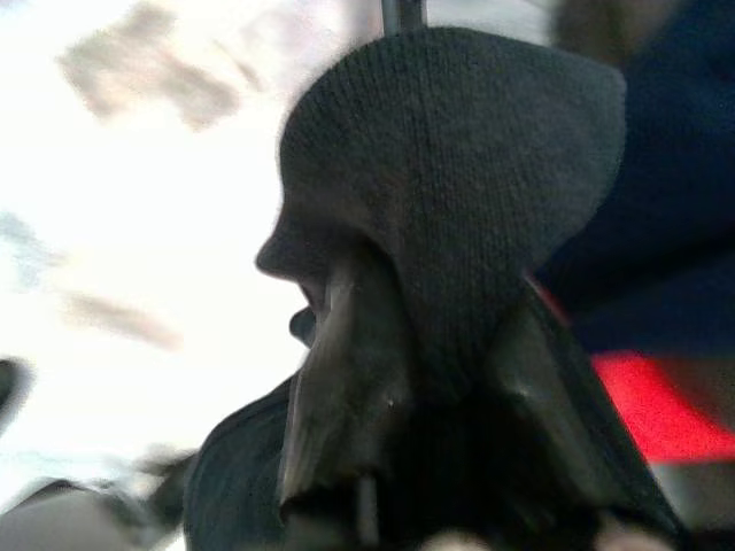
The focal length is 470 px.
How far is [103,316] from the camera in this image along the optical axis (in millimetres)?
650

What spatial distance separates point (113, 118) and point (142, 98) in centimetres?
5.8

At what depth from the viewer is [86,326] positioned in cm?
64.3

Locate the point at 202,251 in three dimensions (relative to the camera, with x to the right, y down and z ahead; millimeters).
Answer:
(-252, -28, 701)

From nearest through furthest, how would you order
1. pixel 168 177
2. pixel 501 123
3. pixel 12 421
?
pixel 501 123 → pixel 12 421 → pixel 168 177

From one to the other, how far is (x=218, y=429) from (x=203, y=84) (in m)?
0.777

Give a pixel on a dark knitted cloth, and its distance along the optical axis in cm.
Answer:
(461,172), 5.8 cm

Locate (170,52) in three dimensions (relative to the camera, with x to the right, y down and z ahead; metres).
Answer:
(-0.339, -0.371, 0.785)

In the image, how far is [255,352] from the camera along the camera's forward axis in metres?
0.679

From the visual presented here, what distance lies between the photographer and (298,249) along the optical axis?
9.7cm

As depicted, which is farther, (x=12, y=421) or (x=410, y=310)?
(x=12, y=421)

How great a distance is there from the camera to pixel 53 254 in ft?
2.150

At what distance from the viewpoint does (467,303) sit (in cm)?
5.8

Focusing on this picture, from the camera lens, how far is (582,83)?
0.199ft

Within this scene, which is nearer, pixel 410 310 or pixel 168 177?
pixel 410 310

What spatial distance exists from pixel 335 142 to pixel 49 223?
2.479 ft

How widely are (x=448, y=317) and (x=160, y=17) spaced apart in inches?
37.13

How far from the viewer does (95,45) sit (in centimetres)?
76.2
